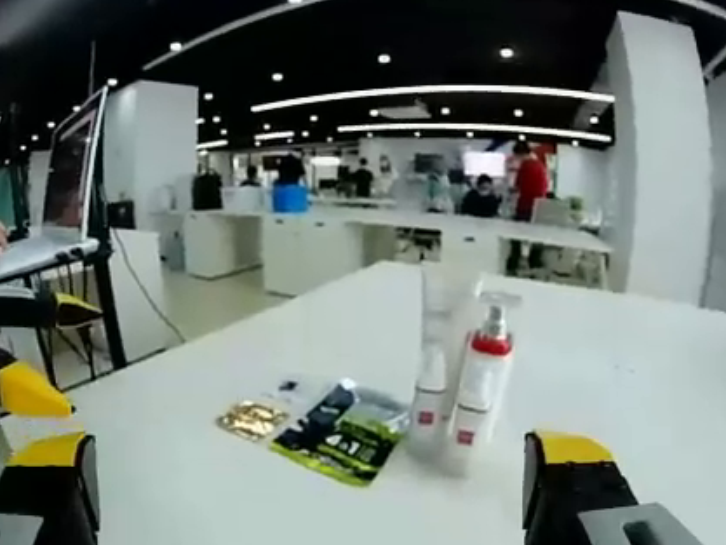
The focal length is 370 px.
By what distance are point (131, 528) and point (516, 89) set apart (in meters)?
5.472

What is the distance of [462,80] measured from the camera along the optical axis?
14.962 feet

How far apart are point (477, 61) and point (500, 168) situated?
1471mm

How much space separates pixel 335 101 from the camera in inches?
206.53

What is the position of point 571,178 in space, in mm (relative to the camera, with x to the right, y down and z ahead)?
(3384, -1478, 5084)

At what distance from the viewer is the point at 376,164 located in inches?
214.88

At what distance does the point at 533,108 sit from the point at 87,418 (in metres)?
6.571

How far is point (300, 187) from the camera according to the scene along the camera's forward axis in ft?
10.553

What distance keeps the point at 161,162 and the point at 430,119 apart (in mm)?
4117

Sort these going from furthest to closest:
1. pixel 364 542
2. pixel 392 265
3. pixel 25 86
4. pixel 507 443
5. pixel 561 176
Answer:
pixel 561 176
pixel 25 86
pixel 392 265
pixel 507 443
pixel 364 542

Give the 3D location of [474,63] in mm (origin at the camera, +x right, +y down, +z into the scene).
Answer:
(1492, -2607, 3978)

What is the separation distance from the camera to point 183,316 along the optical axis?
102.08 inches

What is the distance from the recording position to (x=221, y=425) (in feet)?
1.186

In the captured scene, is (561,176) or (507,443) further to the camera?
(561,176)

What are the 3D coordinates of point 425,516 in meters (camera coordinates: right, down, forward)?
(0.060, 0.201, 0.257)

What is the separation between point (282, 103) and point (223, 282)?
3162 millimetres

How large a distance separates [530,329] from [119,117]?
16.534 feet

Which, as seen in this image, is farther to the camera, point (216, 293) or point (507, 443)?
point (216, 293)

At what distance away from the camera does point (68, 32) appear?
7.019ft

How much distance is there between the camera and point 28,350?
1.126 m

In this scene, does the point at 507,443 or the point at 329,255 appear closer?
the point at 507,443

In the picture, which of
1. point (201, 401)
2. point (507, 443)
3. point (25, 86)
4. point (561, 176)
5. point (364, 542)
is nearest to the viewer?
point (364, 542)

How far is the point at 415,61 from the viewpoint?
4162mm
